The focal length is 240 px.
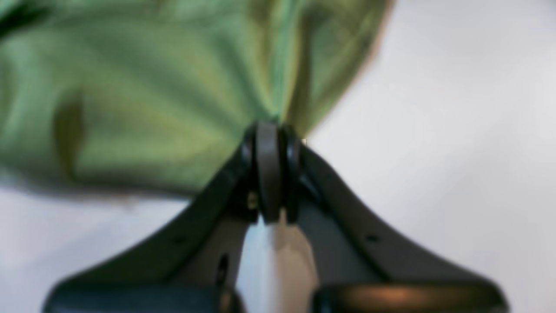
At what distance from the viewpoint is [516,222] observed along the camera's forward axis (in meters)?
0.133

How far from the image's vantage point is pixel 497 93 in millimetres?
134

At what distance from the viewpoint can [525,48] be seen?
136 mm

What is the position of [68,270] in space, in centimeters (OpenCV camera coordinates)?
(-9.7, 5.3, 10.9)

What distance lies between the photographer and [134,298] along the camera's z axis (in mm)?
37

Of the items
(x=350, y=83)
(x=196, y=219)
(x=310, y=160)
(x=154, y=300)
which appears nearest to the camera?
(x=154, y=300)

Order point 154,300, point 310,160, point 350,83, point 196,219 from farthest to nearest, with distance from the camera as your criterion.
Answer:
point 350,83 → point 310,160 → point 196,219 → point 154,300

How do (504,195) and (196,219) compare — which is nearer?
(196,219)

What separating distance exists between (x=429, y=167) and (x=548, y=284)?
102 millimetres

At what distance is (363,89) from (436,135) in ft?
0.156

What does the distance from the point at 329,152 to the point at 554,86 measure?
0.470 feet

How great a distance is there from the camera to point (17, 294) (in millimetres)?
107

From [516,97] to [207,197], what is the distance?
0.580 ft

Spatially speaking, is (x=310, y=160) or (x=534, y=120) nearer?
(x=310, y=160)

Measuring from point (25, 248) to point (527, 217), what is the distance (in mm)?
262

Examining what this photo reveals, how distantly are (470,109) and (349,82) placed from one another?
7.1 centimetres

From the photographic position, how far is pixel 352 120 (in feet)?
0.414

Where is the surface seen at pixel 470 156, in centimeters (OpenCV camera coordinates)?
(10.7, 0.0, 13.1)

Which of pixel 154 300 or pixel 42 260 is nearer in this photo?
pixel 154 300

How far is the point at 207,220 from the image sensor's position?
64 millimetres

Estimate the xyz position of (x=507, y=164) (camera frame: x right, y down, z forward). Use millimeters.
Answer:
(130, 4, 133)

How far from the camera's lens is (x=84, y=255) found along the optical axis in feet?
0.362

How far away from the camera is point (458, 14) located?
134 mm
